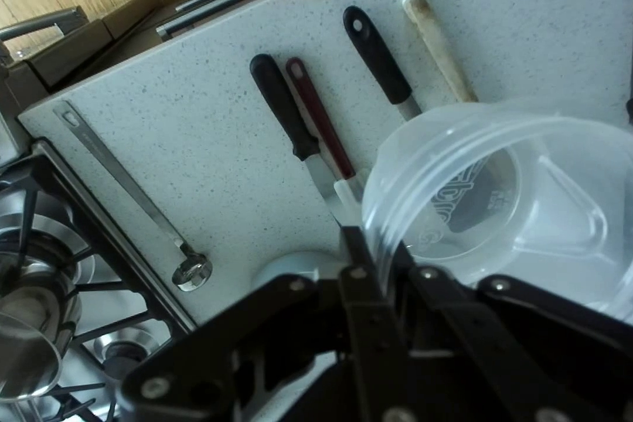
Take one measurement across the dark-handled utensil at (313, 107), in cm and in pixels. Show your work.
Physical size: about 16.3 cm
Opposite edges: (290, 58), (348, 178)
Size in pixels = sqrt((348 - 290)^2 + (178 - 58)^2) = 133 px
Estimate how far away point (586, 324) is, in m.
0.103
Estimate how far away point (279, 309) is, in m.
0.110
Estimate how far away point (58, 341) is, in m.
0.508
